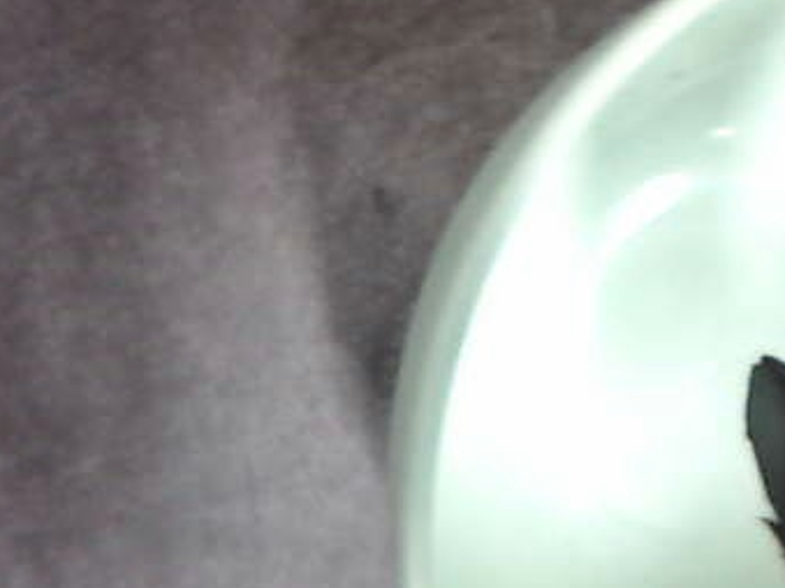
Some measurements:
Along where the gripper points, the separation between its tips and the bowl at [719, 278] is 2.0in.
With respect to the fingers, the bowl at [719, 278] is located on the right.
